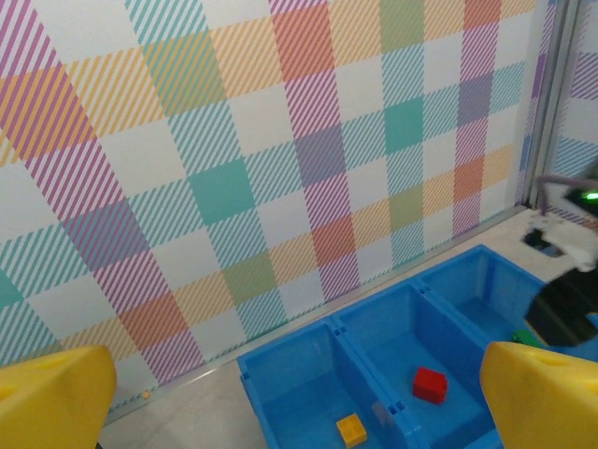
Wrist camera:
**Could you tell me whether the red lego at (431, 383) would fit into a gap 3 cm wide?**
no

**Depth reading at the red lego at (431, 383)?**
52.5 cm

